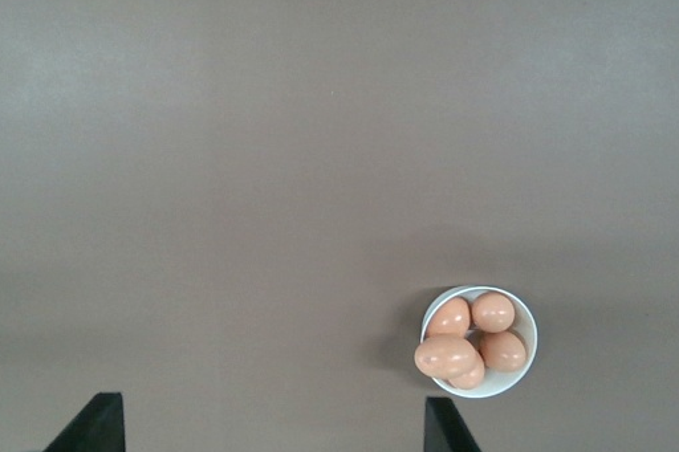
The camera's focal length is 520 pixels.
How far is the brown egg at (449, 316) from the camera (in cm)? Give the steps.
Physical size ≈ 3.9 cm
Opposite edges: (431, 316), (470, 316)
Apparent size = 470 - 431 = 39 px
Depth = focal length × physical size / apparent size = 520 × 3.9 / 39 = 52.0 cm
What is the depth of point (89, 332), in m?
0.559
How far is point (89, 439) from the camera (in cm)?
12.6
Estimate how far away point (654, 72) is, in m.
0.519
